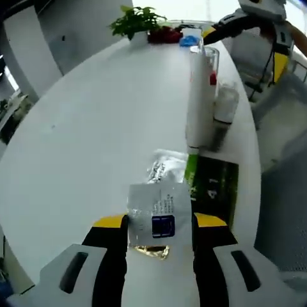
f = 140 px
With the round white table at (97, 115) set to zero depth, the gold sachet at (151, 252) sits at -7.4 in.
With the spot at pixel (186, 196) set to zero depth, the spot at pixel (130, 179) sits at 4.0 in.
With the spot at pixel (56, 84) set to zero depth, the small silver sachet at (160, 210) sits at -22.3 in.
